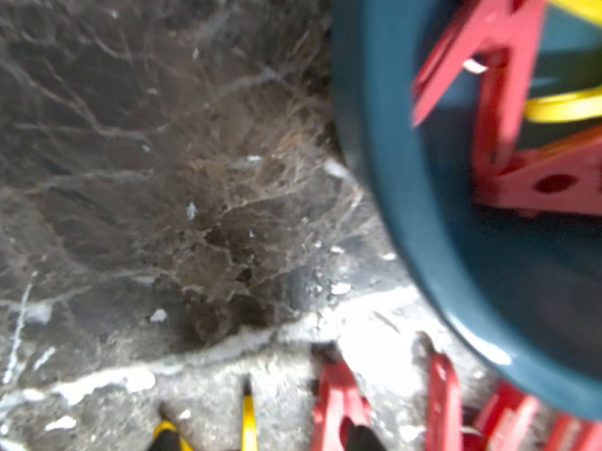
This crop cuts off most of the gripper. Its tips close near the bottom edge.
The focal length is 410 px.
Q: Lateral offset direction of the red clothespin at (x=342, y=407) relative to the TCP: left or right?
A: right
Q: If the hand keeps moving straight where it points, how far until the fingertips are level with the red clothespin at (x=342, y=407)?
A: about 0.7 in
